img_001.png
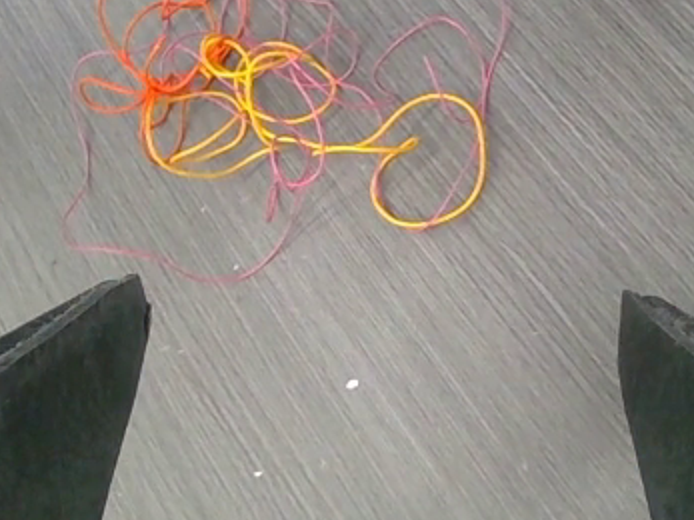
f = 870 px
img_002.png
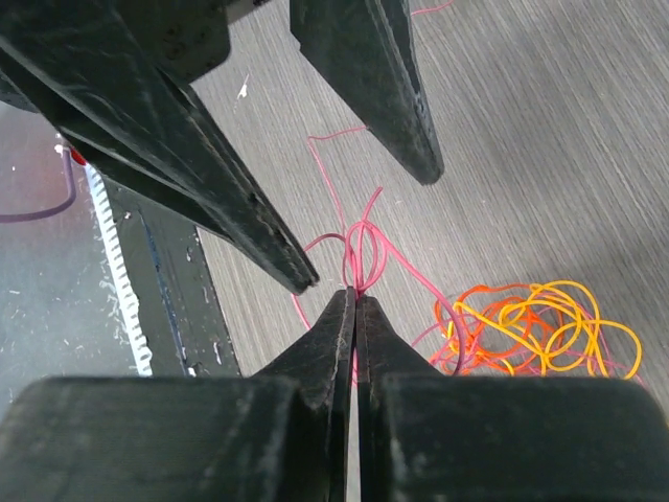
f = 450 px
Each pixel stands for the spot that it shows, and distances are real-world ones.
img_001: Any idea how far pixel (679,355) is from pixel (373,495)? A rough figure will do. About 0.28 meters apart.
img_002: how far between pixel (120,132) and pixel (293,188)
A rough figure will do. 0.29 meters
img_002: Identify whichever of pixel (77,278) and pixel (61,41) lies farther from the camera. I think pixel (77,278).
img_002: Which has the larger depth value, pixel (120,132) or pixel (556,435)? Farther: pixel (120,132)
